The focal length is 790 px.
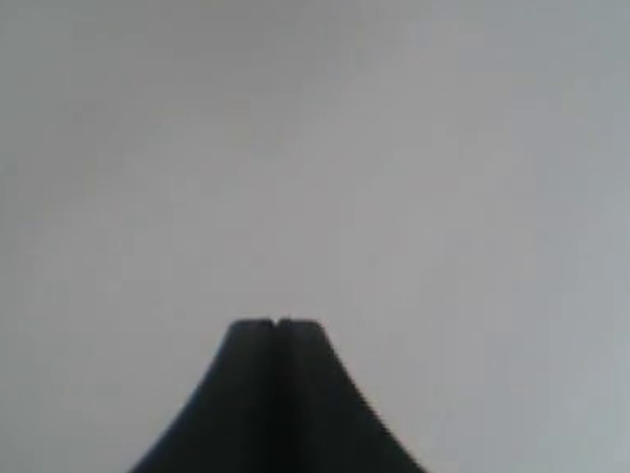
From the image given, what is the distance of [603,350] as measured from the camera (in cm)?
73.1

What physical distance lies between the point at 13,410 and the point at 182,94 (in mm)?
288

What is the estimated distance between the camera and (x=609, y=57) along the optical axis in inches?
25.30

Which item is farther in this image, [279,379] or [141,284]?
[141,284]

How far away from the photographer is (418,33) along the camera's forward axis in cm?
63.5

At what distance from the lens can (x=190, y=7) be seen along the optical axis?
627 millimetres

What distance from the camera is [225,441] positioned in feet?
0.276

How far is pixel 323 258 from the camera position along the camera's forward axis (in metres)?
0.713

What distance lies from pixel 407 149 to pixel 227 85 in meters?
0.160

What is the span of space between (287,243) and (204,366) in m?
0.128

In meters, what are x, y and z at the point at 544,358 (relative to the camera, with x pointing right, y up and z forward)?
(0.201, -0.106, 0.727)

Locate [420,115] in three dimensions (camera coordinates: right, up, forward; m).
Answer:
(0.087, 0.100, 0.656)

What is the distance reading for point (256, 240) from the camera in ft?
2.277

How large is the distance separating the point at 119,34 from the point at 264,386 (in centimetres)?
57.0

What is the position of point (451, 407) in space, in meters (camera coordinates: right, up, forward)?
(0.120, -0.150, 0.733)

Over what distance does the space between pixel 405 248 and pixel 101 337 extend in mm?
268

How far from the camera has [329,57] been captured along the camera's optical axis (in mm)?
651

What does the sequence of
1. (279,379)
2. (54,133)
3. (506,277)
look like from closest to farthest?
(279,379)
(54,133)
(506,277)

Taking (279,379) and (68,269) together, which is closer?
(279,379)

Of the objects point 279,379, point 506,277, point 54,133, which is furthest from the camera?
point 506,277

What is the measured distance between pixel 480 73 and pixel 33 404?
1.475 ft

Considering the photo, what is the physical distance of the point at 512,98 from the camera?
25.59 inches
